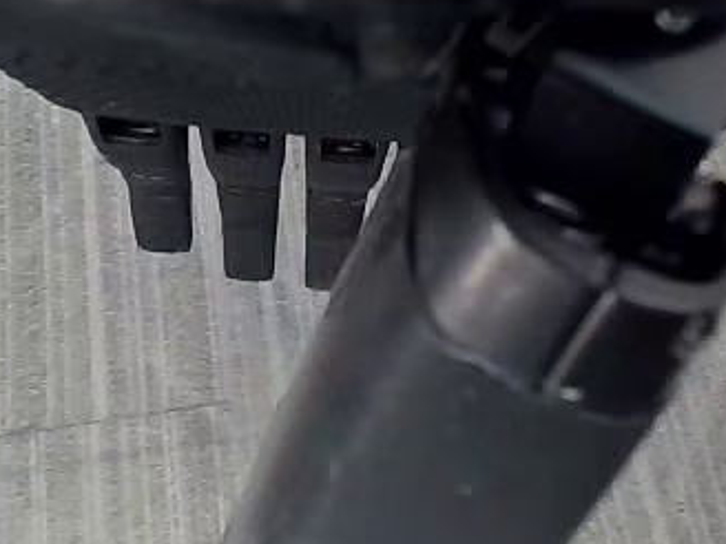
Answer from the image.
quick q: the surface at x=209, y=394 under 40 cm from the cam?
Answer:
no
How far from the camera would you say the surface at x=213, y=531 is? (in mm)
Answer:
577 mm
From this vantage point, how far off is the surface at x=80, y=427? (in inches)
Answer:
24 in
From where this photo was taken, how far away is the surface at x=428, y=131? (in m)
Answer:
0.06 m
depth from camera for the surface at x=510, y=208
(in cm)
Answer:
5 cm
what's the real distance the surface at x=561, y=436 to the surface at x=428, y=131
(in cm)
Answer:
3 cm
